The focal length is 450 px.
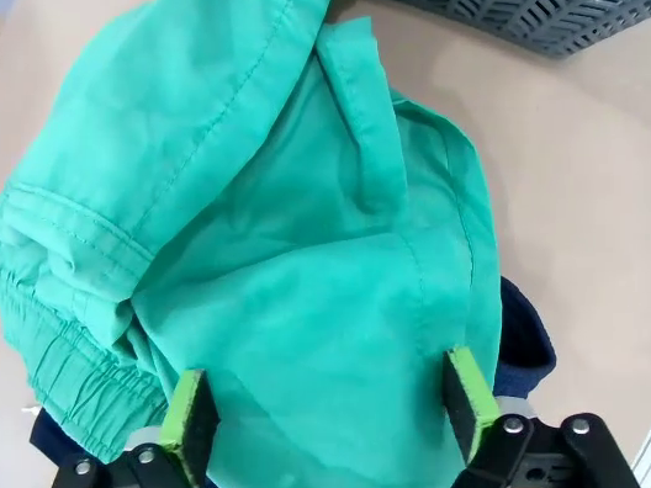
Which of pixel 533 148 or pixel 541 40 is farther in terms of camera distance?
pixel 533 148

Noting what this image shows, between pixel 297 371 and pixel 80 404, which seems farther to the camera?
pixel 80 404

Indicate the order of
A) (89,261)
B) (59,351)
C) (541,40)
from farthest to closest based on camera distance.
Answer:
(541,40), (59,351), (89,261)

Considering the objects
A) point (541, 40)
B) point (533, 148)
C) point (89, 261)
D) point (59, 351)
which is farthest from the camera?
point (533, 148)

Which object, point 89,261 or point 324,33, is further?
point 324,33

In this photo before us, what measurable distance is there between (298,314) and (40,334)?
134mm

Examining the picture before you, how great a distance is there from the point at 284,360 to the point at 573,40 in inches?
8.72

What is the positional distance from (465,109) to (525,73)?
1.92 inches

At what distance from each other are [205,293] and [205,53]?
0.092 m

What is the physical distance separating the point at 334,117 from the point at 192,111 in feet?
0.202

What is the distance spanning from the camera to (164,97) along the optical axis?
151 mm

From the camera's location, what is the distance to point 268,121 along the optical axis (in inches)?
6.35

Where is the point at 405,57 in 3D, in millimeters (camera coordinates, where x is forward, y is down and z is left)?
(250, -113, -48)

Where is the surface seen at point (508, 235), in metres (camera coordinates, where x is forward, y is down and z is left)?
(0.257, -0.005, -0.112)

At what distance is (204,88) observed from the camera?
155mm

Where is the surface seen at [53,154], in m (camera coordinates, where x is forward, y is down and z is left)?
(0.144, -0.033, 0.102)

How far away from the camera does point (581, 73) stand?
0.243 meters

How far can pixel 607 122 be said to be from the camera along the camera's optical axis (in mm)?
245

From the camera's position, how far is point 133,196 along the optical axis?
142mm

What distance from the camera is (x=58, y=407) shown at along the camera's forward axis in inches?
6.76

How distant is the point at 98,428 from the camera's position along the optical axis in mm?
172

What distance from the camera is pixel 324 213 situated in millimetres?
180

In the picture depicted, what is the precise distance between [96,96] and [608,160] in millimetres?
289
